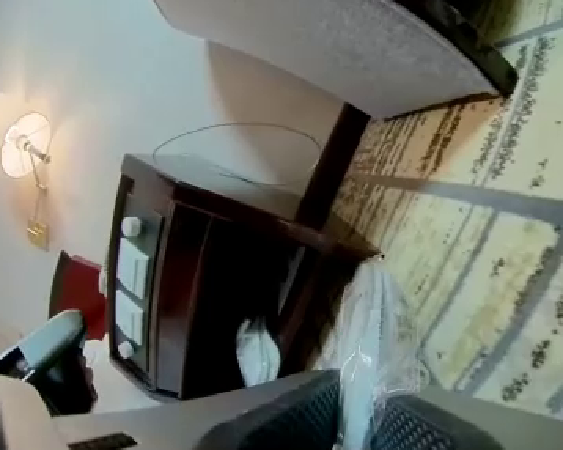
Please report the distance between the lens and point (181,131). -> 85.2 cm
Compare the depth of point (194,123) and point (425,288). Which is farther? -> point (194,123)
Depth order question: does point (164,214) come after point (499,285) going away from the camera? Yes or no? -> yes
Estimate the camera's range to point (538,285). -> 12.4 cm
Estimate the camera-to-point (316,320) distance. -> 60.2 cm
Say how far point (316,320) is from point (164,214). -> 43.9 cm
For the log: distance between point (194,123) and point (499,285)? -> 95.7 cm
